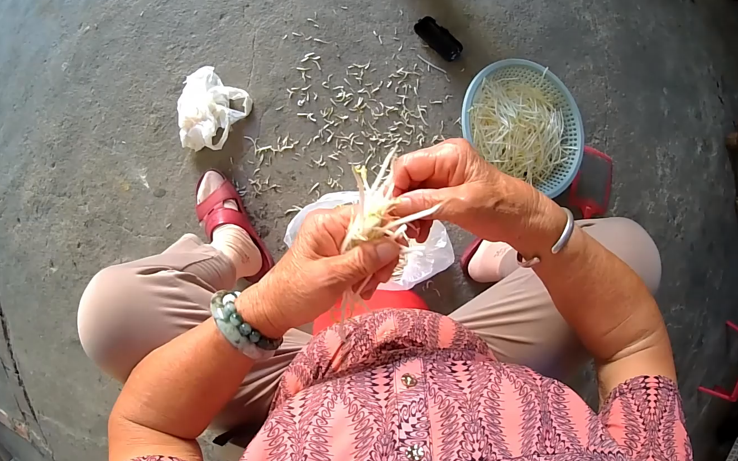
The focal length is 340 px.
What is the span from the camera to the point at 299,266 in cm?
23.7

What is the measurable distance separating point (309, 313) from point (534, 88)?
2.251 ft

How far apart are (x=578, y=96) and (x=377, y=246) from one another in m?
0.808

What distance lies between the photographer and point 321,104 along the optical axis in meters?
0.681

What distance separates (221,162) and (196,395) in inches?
21.37

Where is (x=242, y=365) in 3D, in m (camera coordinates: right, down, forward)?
(-0.103, 0.113, 0.256)

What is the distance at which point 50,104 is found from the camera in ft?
2.100

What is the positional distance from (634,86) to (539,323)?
0.898m

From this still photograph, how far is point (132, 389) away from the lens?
227 millimetres

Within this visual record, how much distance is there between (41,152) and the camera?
0.660m

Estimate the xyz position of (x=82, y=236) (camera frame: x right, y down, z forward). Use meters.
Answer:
(-0.770, 0.024, 0.689)

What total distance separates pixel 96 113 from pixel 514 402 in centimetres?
102.7

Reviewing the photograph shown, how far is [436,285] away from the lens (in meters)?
0.736

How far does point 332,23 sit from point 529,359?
0.731m

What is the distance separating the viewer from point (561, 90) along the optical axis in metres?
0.612

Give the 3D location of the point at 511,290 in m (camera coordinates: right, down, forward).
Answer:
(0.183, 0.077, 0.409)

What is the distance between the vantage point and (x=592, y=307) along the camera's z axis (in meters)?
0.257

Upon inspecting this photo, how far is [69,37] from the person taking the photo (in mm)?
615
